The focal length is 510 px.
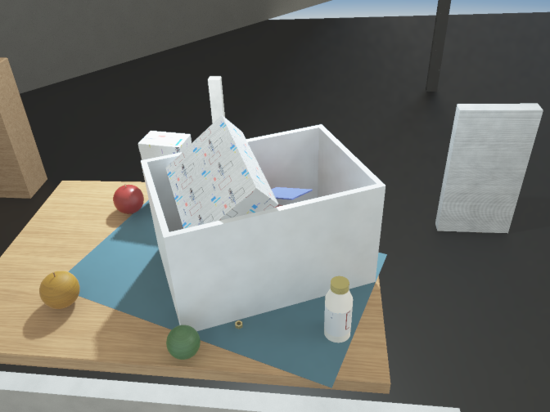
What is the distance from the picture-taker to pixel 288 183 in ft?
3.672

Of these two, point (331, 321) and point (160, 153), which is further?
point (160, 153)

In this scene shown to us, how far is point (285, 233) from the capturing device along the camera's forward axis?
2.812 feet

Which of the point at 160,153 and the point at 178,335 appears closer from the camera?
the point at 178,335

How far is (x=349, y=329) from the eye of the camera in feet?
2.873

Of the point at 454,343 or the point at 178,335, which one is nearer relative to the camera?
the point at 178,335

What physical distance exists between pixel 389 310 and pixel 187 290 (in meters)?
1.195

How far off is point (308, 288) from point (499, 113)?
1330 mm

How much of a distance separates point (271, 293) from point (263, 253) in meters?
0.097

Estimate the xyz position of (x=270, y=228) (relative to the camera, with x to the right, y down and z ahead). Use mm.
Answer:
(-7, 37, 840)

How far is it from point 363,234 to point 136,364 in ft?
1.486

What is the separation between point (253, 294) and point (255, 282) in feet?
0.092

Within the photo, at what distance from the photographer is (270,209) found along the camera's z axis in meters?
0.830

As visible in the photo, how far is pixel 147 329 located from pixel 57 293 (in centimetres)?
18.0

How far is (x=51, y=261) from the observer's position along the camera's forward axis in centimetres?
107.7

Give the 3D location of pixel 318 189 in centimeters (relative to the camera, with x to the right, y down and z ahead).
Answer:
(9.7, -3.7, 115.0)

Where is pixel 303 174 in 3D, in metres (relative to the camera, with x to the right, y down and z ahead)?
(0.061, -0.069, 1.120)

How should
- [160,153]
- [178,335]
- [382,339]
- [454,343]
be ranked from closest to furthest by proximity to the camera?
[178,335]
[382,339]
[160,153]
[454,343]

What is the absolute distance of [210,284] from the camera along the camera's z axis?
860mm

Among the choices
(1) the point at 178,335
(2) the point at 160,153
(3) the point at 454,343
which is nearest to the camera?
(1) the point at 178,335

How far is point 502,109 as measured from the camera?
6.295 feet

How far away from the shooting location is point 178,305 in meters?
0.861

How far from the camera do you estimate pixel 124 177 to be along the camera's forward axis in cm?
271.0
